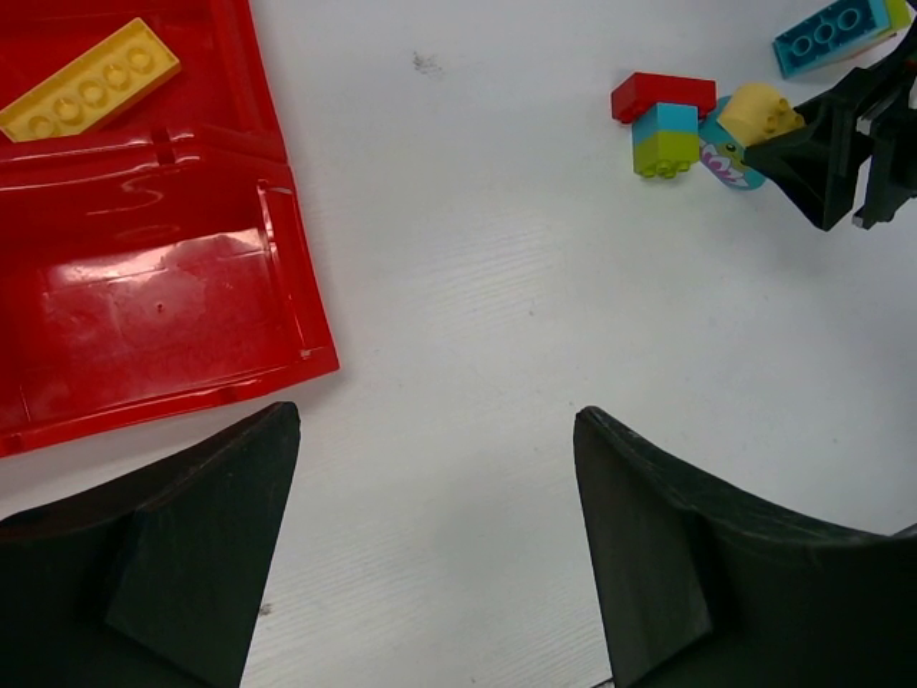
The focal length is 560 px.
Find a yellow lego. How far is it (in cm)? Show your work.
Position in the image: (132, 63)
Edge pixels: (69, 65), (107, 120)
Span in the image = √((107 - 69)² + (120 - 65)²) = 67 px
True span ≈ 3.4 cm
Depth = focal length × true span / span in the image = 560 × 3.4 / 67 = 28.4 cm
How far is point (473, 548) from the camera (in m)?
0.365
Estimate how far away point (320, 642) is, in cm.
34.0
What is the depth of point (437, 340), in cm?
36.1
